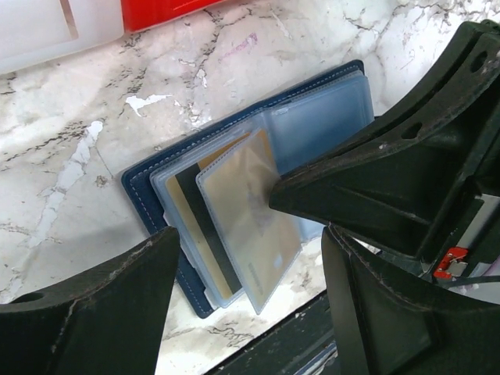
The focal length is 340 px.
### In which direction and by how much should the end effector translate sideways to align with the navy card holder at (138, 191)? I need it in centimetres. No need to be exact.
left by 5cm

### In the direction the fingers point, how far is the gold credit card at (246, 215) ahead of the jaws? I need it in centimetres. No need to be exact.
about 2cm

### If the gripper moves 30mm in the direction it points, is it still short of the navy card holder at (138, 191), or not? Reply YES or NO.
NO

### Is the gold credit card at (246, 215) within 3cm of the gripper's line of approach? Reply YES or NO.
YES

